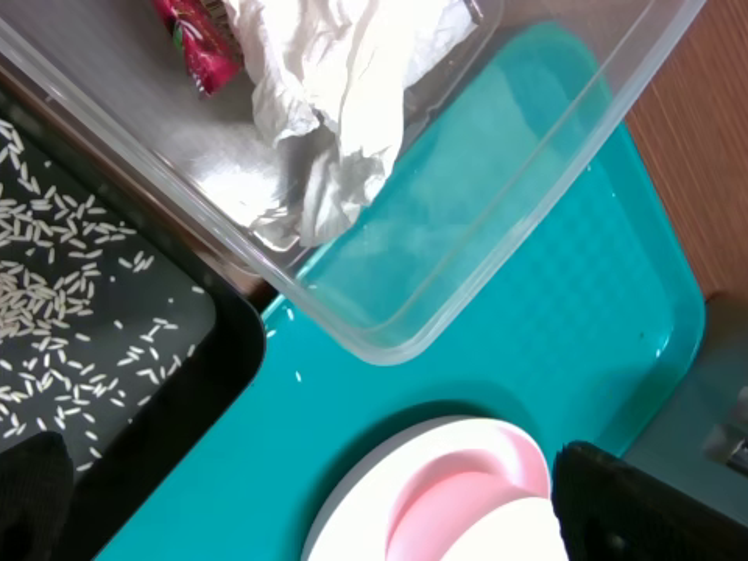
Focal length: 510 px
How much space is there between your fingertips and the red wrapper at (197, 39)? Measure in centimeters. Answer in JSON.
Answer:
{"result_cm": 14.4}
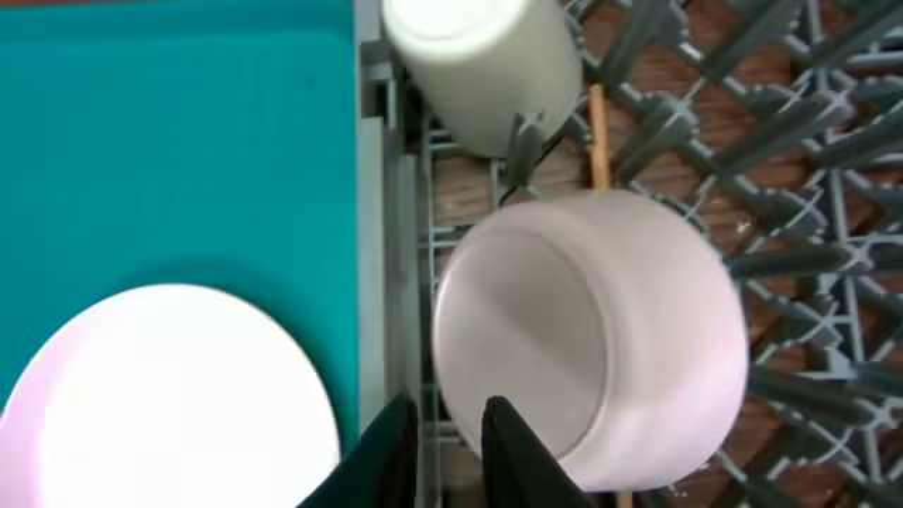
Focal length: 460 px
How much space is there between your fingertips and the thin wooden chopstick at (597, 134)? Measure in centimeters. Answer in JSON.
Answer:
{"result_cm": 17.9}
